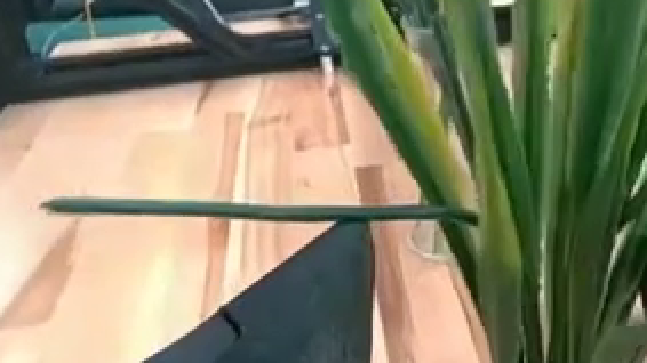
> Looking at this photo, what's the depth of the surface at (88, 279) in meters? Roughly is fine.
0.48
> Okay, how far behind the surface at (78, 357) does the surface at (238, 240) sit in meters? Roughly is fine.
0.08
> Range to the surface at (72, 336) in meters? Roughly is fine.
0.44
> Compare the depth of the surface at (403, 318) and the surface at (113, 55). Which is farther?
surface at (113, 55)
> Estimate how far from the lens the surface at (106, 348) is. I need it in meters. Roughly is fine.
0.42
